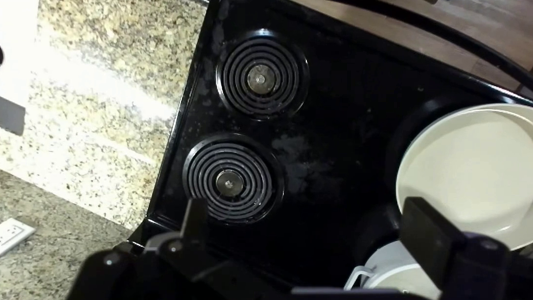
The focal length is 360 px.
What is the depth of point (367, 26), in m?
0.68
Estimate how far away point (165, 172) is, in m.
0.82
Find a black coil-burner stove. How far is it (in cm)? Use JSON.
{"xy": [312, 98], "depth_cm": 69.8}
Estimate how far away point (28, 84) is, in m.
0.86
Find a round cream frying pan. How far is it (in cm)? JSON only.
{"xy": [475, 167], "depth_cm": 66.6}
